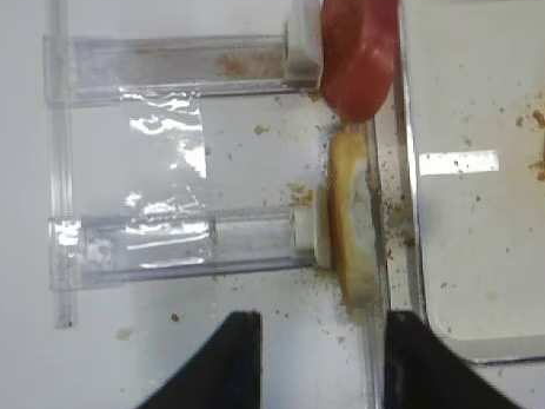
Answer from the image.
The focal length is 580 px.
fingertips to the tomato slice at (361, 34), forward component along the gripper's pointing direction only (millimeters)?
It's 198 millimeters.
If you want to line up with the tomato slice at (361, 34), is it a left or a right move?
Right!
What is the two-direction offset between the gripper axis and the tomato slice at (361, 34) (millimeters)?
It's 22 millimeters to the right and 51 millimeters up.
